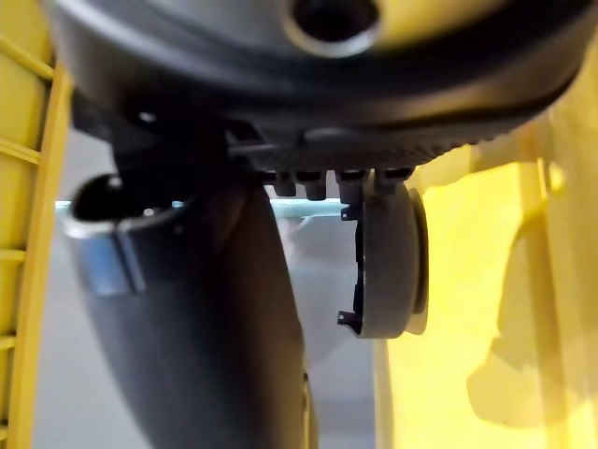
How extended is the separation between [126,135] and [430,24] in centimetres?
5.9

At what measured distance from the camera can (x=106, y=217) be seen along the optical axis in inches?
2.27

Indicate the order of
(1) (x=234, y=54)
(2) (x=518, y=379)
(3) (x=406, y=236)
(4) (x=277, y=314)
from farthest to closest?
(3) (x=406, y=236) → (2) (x=518, y=379) → (4) (x=277, y=314) → (1) (x=234, y=54)

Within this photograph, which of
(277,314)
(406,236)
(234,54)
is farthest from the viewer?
(406,236)

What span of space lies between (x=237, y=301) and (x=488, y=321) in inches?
4.45

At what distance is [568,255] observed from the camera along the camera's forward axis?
0.266 feet

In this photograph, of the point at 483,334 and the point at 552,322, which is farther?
the point at 483,334

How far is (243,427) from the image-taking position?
0.213ft

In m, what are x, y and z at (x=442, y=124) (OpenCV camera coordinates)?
(0.028, -0.021, 0.057)

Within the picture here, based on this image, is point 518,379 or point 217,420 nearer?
point 217,420

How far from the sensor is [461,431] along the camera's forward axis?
136 millimetres

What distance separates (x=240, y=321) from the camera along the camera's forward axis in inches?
2.43

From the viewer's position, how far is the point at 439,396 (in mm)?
155

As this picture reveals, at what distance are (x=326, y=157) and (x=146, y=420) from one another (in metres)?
0.07

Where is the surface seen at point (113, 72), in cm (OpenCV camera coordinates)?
(-3.5, -2.9, 5.1)

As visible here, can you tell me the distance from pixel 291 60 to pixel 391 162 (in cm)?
3.7

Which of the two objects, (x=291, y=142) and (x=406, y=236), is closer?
(x=291, y=142)

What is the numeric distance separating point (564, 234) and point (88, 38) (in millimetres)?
122

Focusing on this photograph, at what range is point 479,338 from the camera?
0.13m

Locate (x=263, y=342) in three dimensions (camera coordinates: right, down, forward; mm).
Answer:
(-10, 27, 68)

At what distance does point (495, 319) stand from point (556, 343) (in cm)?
3.0

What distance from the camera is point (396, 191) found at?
0.464ft

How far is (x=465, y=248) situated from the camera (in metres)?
0.13
